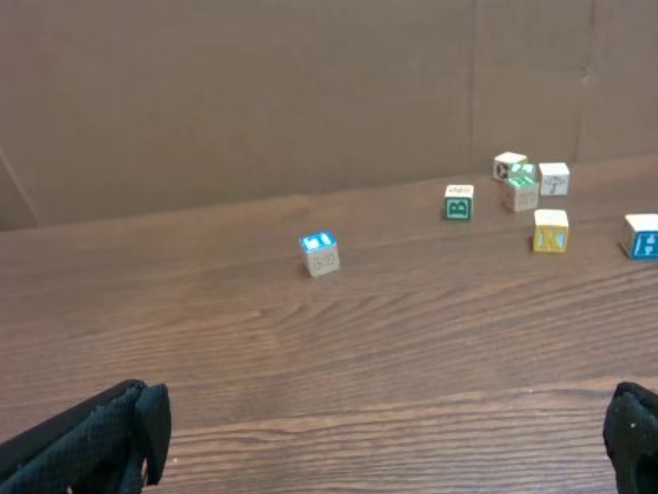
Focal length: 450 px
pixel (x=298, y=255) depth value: 48.6 cm
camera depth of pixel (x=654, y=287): 35.0 cm
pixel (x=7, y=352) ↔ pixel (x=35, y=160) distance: 35.9 cm
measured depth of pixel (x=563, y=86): 55.1 cm
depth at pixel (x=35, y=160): 67.4 cm
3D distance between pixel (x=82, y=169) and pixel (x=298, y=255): 38.9 cm
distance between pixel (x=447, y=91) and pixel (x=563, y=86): 15.0 cm
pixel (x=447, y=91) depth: 56.5 cm
